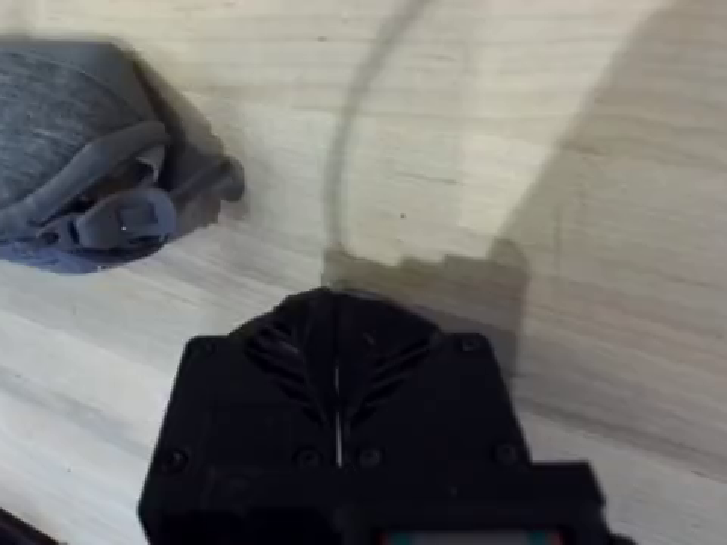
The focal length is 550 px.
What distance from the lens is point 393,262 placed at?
193 millimetres

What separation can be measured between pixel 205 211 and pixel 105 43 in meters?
0.07

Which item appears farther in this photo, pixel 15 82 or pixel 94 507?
pixel 94 507

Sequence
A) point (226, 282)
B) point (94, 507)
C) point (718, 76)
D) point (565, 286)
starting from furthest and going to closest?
point (94, 507), point (226, 282), point (565, 286), point (718, 76)

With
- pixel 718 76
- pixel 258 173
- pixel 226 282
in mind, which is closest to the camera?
pixel 718 76

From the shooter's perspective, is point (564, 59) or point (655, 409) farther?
point (655, 409)

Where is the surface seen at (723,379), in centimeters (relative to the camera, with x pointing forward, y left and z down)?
(16.5, -10.3, 3.1)

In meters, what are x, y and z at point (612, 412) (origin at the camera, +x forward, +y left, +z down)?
(0.182, -0.079, 0.045)

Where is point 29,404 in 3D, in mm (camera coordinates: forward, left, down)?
(334, 207, 83)

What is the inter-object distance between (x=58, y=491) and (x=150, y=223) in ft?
0.87

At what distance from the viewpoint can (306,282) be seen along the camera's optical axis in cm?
21.2

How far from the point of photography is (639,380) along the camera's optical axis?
0.573ft

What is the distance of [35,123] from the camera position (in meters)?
0.17

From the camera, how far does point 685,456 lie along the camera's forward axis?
0.18 m

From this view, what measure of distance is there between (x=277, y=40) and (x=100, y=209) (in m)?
0.08

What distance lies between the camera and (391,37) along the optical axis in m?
0.16

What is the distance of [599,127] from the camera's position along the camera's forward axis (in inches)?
5.96

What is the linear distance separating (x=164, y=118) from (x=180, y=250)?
5.5cm

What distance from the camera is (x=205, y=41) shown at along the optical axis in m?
0.19

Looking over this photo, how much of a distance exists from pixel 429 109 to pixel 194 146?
9.3cm

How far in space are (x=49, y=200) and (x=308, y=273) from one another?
0.09 meters

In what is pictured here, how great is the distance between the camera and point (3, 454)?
0.38 m

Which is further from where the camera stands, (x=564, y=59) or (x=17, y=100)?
(x=17, y=100)
